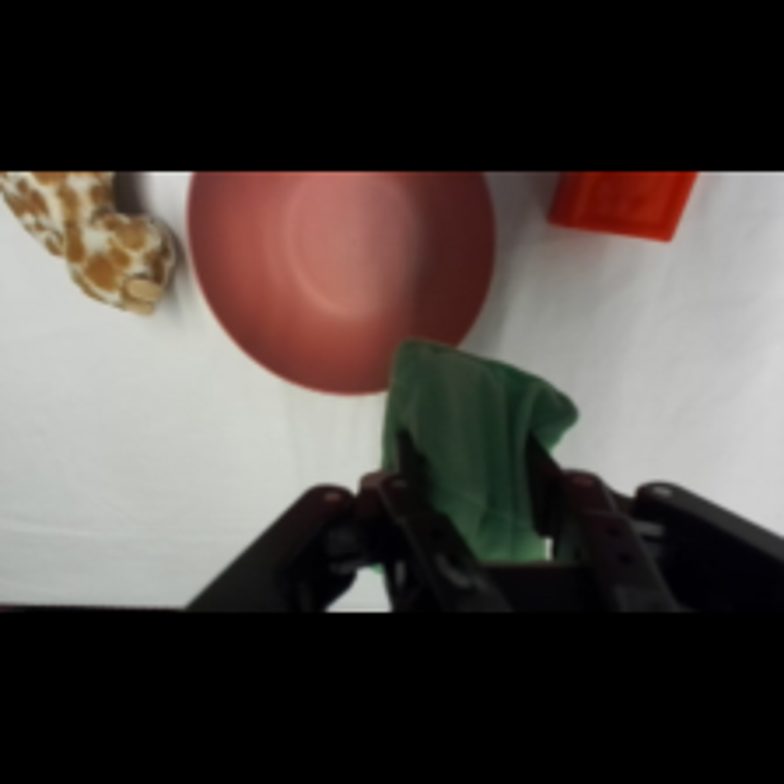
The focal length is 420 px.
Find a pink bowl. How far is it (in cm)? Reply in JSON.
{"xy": [320, 274], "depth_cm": 30.0}
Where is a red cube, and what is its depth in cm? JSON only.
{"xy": [649, 204], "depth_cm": 22.0}
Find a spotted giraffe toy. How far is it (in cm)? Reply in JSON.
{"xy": [127, 264], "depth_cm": 26.1}
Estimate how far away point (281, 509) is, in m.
0.40
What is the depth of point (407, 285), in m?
0.30
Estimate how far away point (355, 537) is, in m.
0.11
